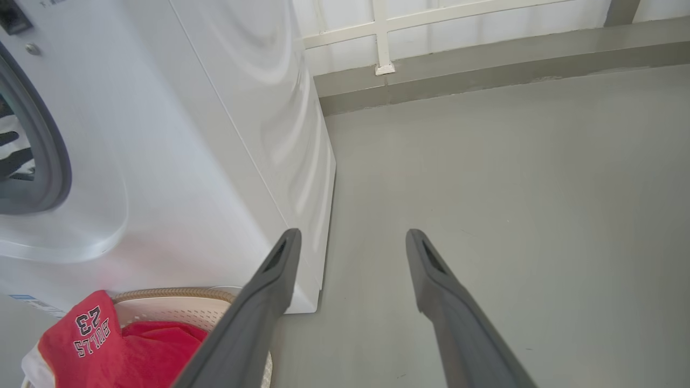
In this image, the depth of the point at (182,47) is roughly 19.9 cm.
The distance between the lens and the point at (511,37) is 105.7 cm.
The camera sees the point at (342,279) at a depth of 51.6 cm.
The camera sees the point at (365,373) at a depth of 39.6 cm.
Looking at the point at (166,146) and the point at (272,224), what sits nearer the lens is the point at (166,146).
